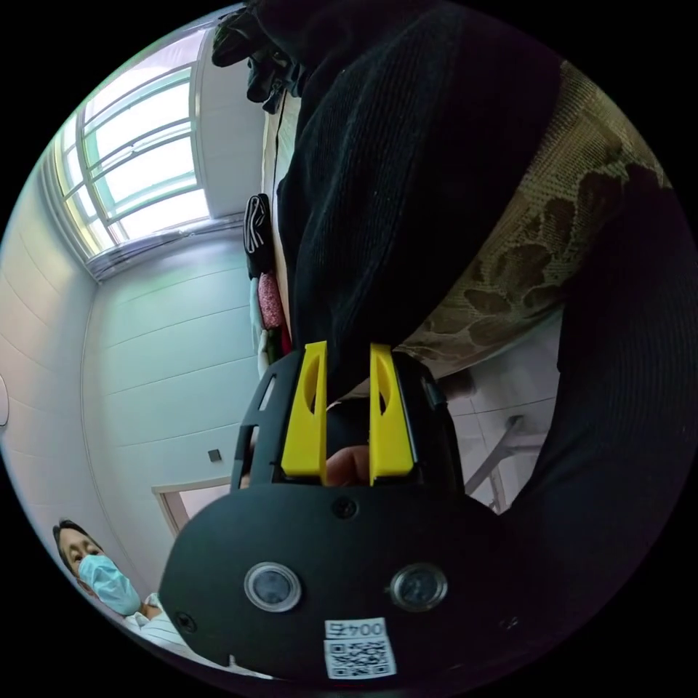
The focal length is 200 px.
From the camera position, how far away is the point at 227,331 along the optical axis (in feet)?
9.664

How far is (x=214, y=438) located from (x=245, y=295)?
2.371 m

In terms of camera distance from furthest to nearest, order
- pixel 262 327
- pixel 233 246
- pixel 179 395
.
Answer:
1. pixel 233 246
2. pixel 179 395
3. pixel 262 327

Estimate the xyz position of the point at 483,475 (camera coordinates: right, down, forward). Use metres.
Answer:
(0.536, 0.486, 0.627)

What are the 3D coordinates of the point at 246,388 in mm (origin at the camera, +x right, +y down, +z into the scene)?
(-1537, 506, 2769)

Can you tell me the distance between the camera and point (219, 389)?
2.646 metres

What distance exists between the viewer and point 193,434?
2.310 meters

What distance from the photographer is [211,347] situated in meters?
2.790

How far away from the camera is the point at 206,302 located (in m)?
2.960

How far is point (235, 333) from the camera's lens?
116.88 inches

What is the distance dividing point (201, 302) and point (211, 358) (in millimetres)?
1095

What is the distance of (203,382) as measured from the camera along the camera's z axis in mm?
2603

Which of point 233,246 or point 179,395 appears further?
point 233,246

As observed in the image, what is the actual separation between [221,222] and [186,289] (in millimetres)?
1467

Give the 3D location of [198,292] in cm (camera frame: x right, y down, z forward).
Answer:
(-273.3, -110.7, 295.4)

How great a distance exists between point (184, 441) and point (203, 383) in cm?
95.0

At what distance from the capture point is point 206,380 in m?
2.621

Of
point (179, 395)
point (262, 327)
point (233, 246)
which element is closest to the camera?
point (262, 327)

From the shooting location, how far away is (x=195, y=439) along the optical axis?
7.538 ft

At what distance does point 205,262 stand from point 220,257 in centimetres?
32.6

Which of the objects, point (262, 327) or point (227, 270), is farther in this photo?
point (227, 270)

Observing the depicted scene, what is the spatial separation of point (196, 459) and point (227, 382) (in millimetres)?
1267

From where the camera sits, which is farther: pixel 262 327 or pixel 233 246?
pixel 233 246
